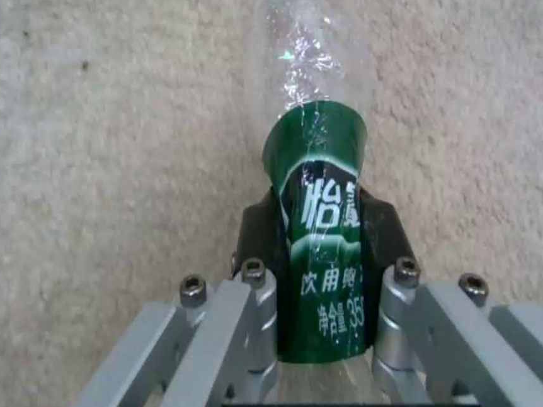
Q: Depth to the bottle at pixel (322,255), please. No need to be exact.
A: 4 in
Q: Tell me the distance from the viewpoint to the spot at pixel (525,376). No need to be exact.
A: 2 in
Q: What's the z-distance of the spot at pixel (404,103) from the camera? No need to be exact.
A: 7 in
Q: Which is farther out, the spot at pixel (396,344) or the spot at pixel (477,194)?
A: The spot at pixel (477,194)
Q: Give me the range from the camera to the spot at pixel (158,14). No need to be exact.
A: 6 in
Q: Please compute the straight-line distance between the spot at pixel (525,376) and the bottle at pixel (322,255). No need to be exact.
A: 2 in
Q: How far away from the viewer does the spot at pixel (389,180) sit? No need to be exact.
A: 6 in
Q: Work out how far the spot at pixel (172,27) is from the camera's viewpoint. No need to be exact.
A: 6 in
